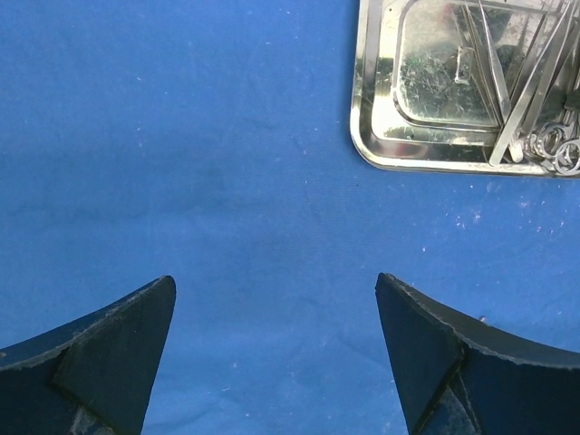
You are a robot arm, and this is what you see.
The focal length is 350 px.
more distant of the spot at (66, 420) / the spot at (206, 204):
spot at (206, 204)
more distant of the spot at (275, 409) / the spot at (203, 132):
spot at (275, 409)
viewer distance to the spot at (195, 93) (millimeters):
231
the spot at (160, 93) camera depth (millimeters):
227
range the spot at (195, 93) to the spot at (226, 60) (millimeters):
30
camera range to the spot at (226, 60) (millimeters):
232
the spot at (160, 93) to the spot at (203, 132) straight line (millimeters):
36
